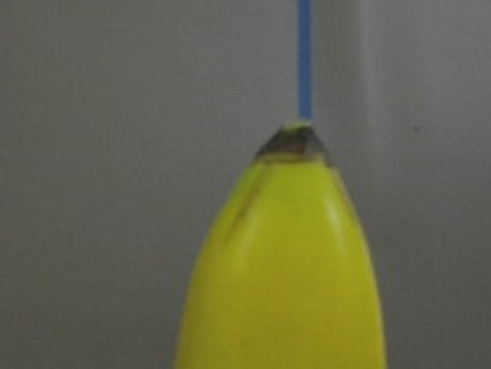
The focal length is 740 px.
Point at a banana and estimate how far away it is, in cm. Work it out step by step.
Pixel: (279, 364)
Edge pixels: (188, 294), (377, 294)
Size in the image = 377 - 188 = 189 px
True size ≈ 3.5 cm
Depth = focal length · true size / size in the image = 740 · 3.5 / 189 = 13.7 cm
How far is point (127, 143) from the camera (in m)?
0.460
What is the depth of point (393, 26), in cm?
58.2
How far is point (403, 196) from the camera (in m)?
0.516
